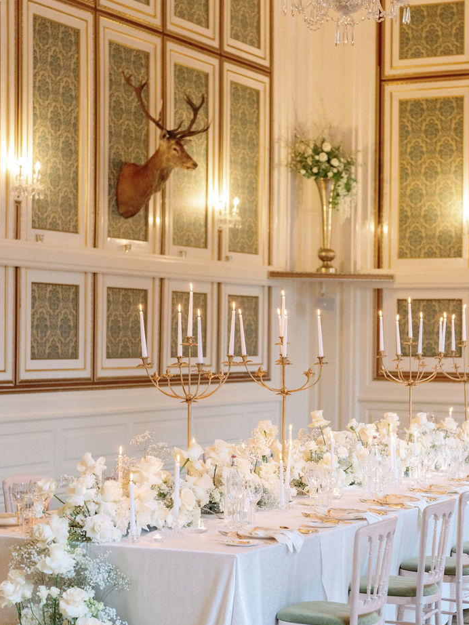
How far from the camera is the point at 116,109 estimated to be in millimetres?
9565

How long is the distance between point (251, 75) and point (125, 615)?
7.17 m

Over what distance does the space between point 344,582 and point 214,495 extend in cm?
78

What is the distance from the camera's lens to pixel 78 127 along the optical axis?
9.16 meters

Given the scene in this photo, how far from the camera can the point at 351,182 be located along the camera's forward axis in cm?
1160

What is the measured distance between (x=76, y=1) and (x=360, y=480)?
14.8 ft

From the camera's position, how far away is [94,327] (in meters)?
9.30

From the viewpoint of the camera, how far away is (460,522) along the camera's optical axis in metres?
6.05

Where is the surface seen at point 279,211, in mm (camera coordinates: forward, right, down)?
(11622, 449, -1006)

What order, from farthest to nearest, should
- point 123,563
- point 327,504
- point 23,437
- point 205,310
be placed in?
point 205,310 > point 23,437 > point 327,504 > point 123,563

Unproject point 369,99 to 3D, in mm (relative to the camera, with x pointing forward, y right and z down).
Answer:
(11811, 1359, -2150)

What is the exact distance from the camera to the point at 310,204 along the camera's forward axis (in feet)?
39.1

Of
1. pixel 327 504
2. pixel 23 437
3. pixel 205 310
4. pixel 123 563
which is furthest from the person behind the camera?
pixel 205 310

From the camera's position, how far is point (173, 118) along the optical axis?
10.2 m

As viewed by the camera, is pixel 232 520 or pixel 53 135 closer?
pixel 232 520

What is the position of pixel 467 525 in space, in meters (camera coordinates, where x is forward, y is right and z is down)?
(7.30, 1.47, 1.34)

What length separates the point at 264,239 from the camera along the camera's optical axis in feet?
37.4

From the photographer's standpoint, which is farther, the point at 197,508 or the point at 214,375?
the point at 214,375

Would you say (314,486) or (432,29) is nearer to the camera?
(314,486)

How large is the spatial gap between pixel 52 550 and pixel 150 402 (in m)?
5.00

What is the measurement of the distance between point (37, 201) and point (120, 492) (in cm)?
405

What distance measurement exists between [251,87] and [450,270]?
8.62 ft

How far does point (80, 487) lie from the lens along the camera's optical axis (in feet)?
16.7
